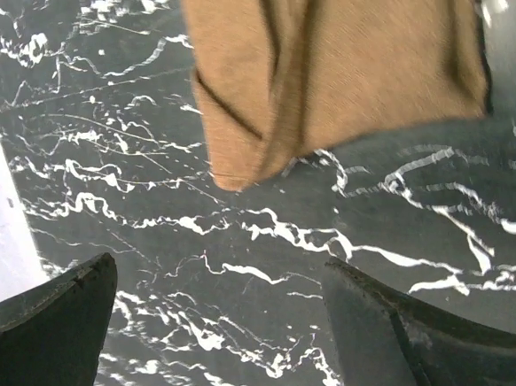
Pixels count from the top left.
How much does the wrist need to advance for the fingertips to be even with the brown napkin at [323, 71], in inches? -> About 4.2 inches.
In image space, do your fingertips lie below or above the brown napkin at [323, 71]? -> Below.
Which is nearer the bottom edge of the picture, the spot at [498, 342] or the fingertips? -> The spot at [498, 342].
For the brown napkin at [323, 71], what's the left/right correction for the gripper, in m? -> Right: 0.055 meters.
